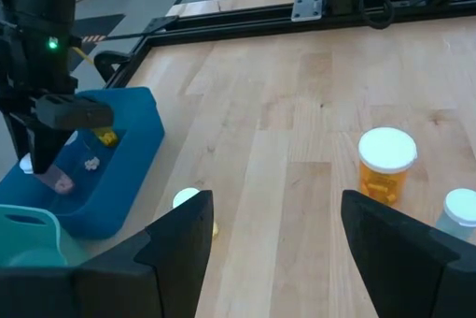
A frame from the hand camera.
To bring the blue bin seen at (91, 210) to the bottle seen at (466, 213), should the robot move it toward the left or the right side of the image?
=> Right
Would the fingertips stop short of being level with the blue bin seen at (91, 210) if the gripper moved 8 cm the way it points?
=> Yes
